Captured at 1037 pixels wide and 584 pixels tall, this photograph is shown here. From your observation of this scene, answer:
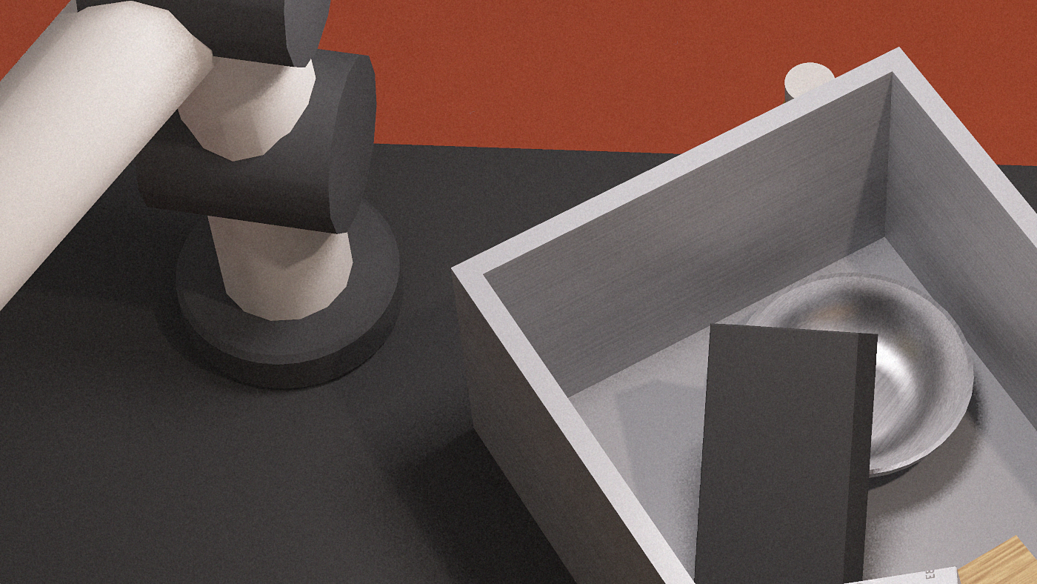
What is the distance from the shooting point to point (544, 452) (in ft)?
6.10

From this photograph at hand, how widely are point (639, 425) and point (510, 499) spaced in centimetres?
9.1

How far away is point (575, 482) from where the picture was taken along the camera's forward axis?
1824mm

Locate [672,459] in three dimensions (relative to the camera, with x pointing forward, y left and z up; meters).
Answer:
(1.978, -0.092, -0.100)

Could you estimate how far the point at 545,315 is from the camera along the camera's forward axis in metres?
1.93

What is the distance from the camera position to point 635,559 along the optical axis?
69.95 inches

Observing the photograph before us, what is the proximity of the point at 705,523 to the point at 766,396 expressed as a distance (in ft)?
0.27

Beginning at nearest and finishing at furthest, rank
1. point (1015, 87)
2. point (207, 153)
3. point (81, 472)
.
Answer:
1. point (207, 153)
2. point (81, 472)
3. point (1015, 87)

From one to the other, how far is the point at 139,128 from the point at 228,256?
23.0 cm

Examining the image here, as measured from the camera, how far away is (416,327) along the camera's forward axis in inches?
80.60

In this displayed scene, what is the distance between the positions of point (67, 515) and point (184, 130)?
0.868ft

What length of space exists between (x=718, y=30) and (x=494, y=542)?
1.12 meters

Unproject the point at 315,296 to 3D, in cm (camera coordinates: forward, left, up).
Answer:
(200.4, 12.3, -0.3)

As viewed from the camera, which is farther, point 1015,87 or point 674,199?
point 1015,87

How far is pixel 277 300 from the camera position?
2.00m

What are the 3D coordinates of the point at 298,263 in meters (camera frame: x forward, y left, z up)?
(1.970, 0.131, 0.017)

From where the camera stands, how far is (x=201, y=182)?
1.89 m

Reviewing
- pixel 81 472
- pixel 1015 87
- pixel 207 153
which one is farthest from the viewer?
pixel 1015 87

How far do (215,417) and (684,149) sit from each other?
0.97 m

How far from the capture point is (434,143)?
2.93 meters

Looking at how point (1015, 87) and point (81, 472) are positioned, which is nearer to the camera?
point (81, 472)

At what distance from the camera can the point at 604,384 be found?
2.01 metres

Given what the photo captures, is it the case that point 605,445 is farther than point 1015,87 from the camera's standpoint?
No
